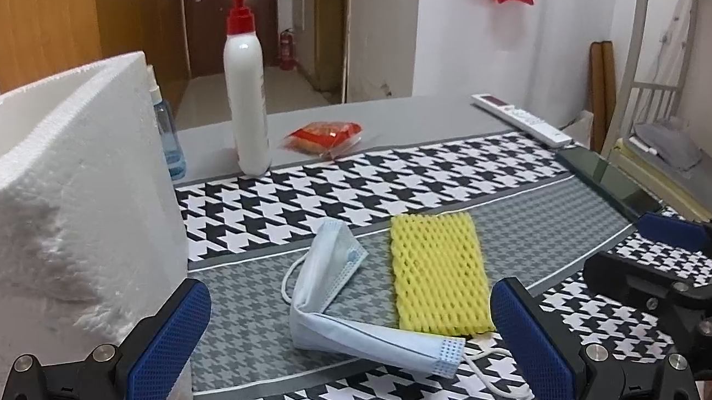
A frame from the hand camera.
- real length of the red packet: 4 inches
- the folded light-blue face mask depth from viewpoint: 6 inches
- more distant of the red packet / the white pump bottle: The red packet
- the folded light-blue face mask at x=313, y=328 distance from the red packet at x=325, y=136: 10 inches
